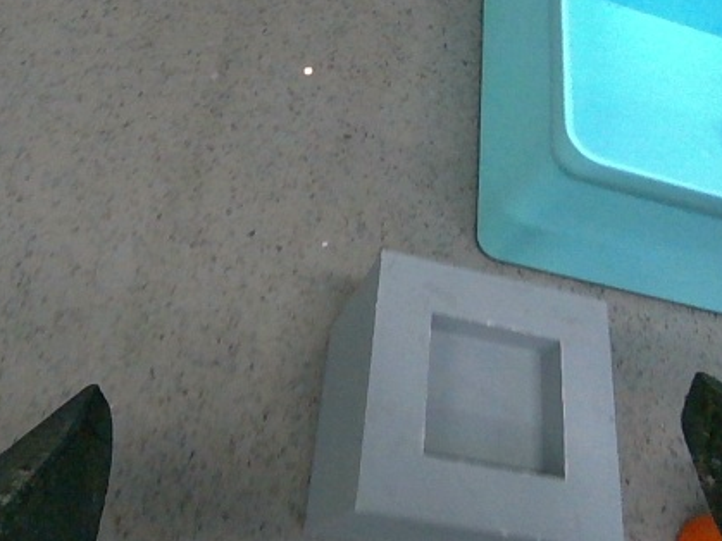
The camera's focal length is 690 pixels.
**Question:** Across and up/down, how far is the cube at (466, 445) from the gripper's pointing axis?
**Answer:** right by 0.038 m; down by 0.099 m

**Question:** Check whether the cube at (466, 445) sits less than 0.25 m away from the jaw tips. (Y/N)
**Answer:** Y

